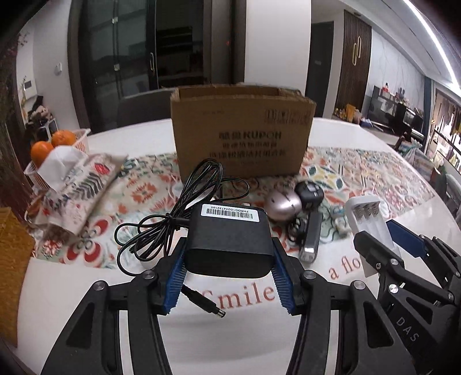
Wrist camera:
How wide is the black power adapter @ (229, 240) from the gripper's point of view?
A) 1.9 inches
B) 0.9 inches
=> A
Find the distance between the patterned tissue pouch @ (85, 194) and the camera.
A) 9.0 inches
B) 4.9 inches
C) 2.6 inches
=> A
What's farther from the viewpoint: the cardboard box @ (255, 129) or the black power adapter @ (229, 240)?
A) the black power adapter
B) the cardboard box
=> B
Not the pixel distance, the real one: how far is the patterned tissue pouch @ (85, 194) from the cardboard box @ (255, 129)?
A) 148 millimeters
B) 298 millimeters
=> B
